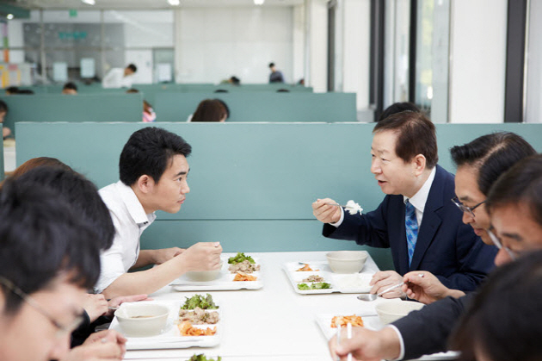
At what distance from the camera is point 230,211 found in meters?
2.40

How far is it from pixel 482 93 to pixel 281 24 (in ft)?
32.6

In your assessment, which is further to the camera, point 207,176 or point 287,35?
point 287,35

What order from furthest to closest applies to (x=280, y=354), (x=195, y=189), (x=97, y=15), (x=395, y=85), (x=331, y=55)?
(x=97, y=15) → (x=331, y=55) → (x=395, y=85) → (x=195, y=189) → (x=280, y=354)

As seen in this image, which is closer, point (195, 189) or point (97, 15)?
point (195, 189)

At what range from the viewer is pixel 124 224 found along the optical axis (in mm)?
1965

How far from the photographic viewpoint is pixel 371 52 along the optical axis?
272 inches

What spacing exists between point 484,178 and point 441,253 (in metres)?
0.49

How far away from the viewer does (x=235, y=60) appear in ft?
41.7

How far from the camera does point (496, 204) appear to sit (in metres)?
1.00

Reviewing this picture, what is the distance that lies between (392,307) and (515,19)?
2201mm

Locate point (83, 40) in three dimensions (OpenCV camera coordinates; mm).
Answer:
(-4024, -2997, 12641)

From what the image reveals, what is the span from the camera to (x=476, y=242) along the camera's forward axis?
1.87m

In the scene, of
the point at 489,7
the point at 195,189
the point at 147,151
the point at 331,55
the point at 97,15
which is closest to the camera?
the point at 147,151

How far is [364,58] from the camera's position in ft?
22.8

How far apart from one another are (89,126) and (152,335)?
1.23 meters

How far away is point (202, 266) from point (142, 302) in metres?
0.29

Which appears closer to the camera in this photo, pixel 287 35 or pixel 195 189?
pixel 195 189

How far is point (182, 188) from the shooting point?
80.4 inches

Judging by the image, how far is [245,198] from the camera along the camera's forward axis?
240 cm

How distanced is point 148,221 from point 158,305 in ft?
1.92

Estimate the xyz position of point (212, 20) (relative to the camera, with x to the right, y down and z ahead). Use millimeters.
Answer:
(-1246, -3435, 12617)

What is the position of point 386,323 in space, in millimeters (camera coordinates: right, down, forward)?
(289, 357, 1468)
